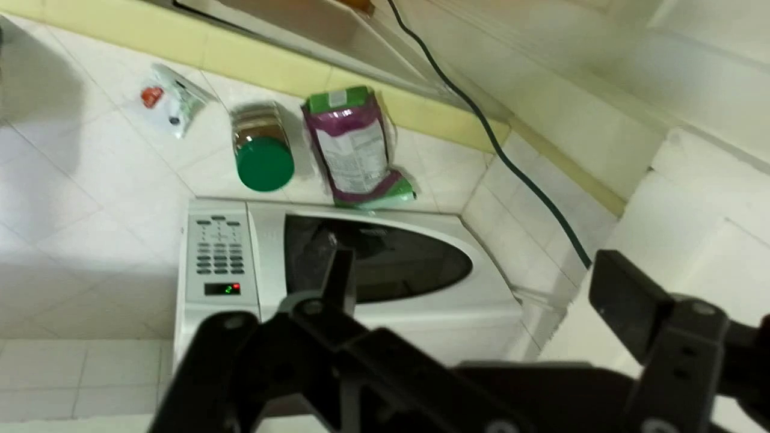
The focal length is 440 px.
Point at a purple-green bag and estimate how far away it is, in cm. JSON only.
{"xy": [351, 151], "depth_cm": 61.3}
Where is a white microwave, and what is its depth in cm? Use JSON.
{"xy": [391, 318], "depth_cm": 54.6}
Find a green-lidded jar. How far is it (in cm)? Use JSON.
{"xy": [264, 163], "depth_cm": 51.8}
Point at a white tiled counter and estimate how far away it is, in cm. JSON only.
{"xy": [132, 180], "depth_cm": 60.4}
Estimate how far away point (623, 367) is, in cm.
44.5
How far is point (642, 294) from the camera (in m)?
0.127
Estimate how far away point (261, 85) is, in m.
0.585
